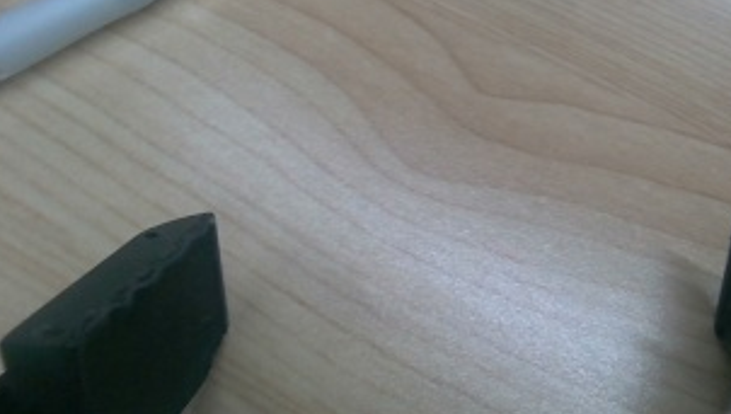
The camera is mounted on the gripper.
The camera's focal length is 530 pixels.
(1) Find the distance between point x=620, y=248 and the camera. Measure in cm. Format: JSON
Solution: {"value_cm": 10.0}
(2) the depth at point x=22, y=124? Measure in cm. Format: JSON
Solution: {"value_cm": 12.6}
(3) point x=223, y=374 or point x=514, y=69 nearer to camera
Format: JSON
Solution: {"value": "point x=223, y=374"}
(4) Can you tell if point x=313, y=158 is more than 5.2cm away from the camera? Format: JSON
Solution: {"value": true}
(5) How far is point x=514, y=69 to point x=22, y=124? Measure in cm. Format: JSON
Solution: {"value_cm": 11.2}
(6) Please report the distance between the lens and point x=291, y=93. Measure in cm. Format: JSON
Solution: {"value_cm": 12.3}
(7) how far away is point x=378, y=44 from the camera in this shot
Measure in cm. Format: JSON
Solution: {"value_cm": 12.6}
